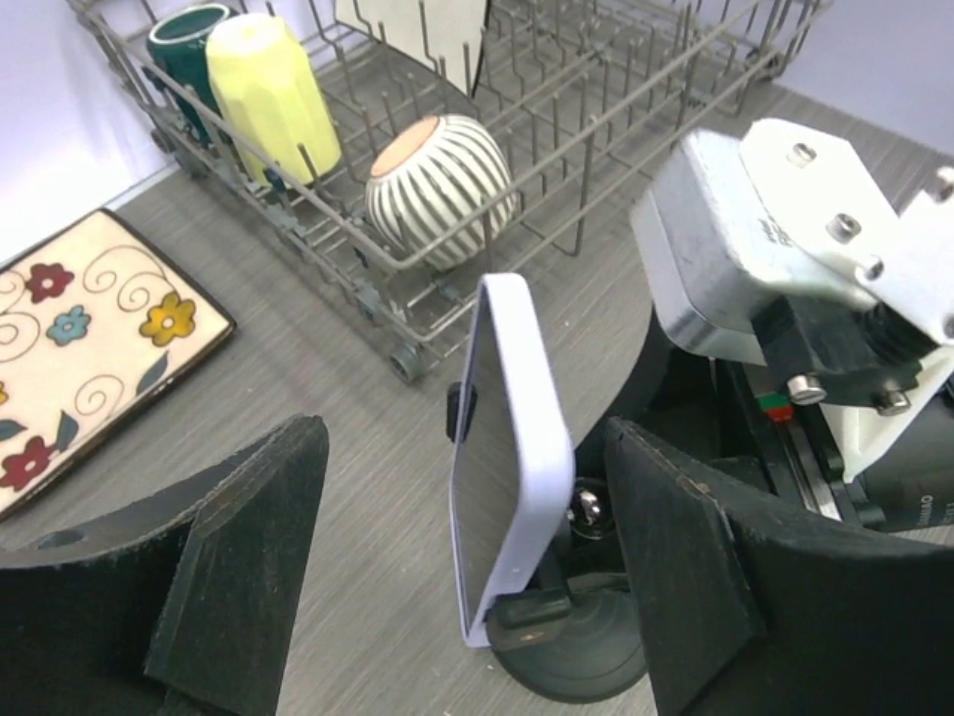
With the camera as the reference point, is the phone farther or closer than the square floral tile? Format: JSON
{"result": "closer"}
On which side of the gripper does the striped bowl at 441,167 appear in the picture, right or left? Format: JSON
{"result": "left"}
which way does the square floral tile need to move to get to the phone? left or right? Format: JSON
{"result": "right"}
quick depth q: does the striped bowl at 441,167 need to go farther from the cam or closer to the cam to get to the phone? Format: JSON
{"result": "closer"}
Which way in the image, up or down, should the robot move the square floral tile to put it at the phone? Format: JSON
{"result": "down"}
If you start at the phone and move toward the striped bowl at 441,167 in the picture, do you go down or up? Format: JSON
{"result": "up"}
